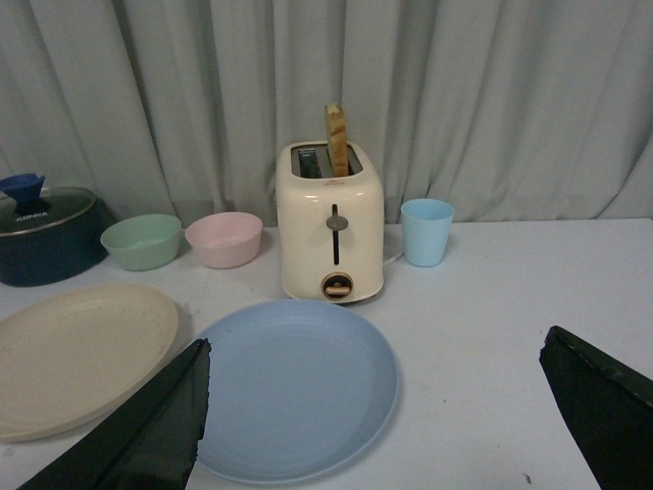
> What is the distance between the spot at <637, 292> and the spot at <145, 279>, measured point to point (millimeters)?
703
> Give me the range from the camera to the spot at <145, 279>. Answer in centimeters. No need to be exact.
61
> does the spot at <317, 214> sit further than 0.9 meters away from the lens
Nope.
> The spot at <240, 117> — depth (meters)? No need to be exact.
0.62
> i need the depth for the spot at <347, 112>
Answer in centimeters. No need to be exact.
61
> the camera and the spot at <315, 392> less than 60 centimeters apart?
Yep.
